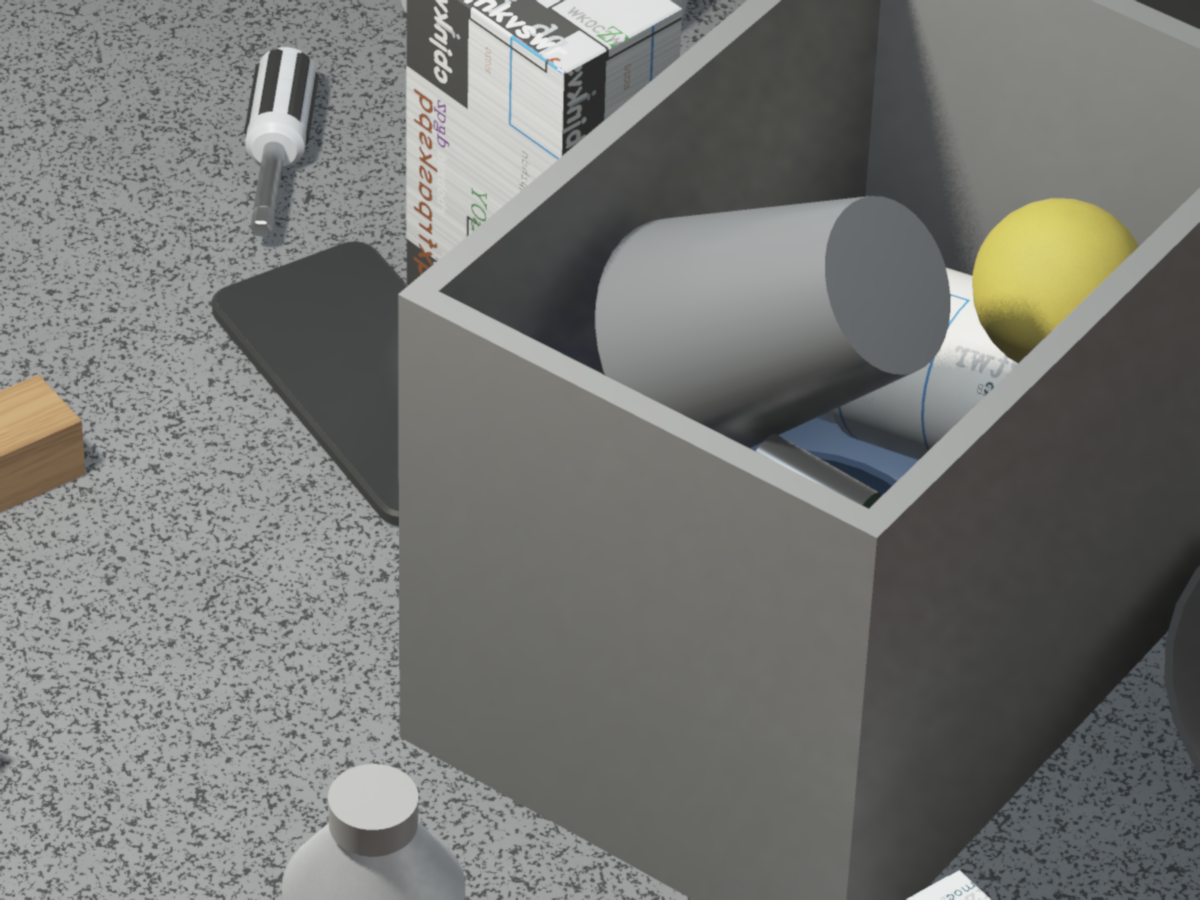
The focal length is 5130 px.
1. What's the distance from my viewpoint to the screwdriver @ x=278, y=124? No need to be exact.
2.2m
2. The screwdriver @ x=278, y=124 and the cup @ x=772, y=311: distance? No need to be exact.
0.4m
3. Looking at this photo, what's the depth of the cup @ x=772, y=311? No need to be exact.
1.8m
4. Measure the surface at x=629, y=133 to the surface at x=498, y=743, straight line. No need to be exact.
0.2m
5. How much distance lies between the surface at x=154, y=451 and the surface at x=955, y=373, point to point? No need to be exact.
0.3m
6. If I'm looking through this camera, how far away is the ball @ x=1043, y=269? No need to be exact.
1.9m
